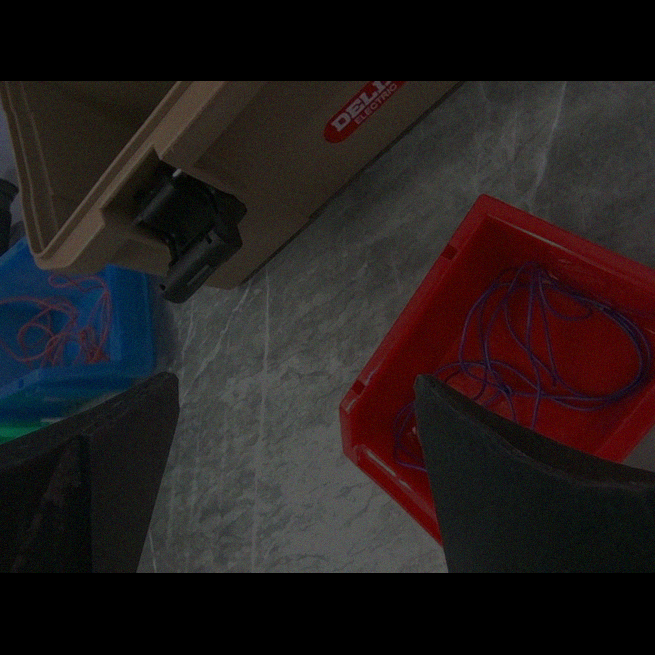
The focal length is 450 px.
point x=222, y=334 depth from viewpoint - 42.1 cm
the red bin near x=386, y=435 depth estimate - 29.9 cm
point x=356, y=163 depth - 34.4 cm
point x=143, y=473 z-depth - 11.6 cm
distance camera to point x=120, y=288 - 43.6 cm
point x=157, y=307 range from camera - 47.6 cm
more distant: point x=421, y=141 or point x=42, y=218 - Point x=421, y=141
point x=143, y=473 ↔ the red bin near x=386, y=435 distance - 20.6 cm
